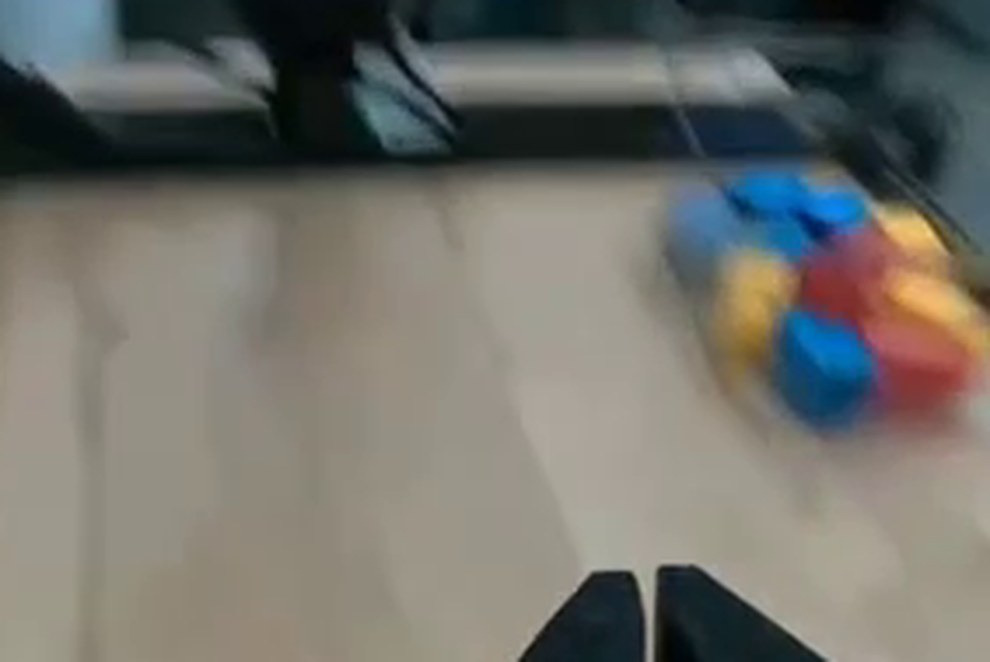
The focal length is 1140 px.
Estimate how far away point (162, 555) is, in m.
0.446
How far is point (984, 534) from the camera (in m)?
0.512
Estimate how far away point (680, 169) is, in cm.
76.3
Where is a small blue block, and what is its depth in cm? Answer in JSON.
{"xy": [820, 355], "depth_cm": 54.6}
